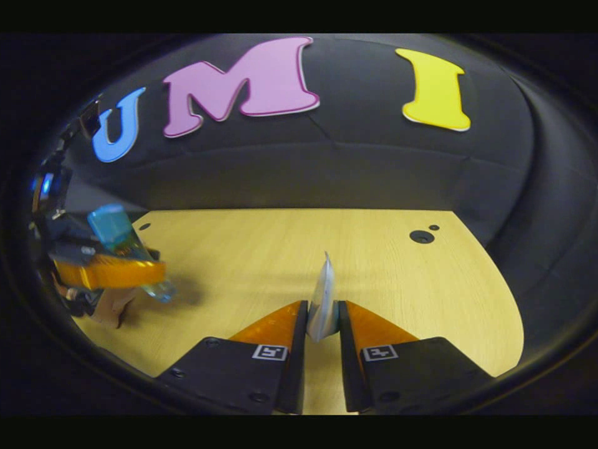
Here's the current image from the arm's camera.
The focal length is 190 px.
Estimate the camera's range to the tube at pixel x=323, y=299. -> About 11.3 cm.
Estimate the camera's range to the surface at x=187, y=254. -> About 37.6 cm.
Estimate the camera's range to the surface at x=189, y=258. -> About 36.2 cm.
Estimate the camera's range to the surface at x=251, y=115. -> About 31.4 cm.
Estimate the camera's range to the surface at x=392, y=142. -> About 31.8 cm.
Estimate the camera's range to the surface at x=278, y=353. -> About 6.2 cm.
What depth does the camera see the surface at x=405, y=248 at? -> About 31.1 cm.
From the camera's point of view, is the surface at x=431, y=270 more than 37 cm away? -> No.
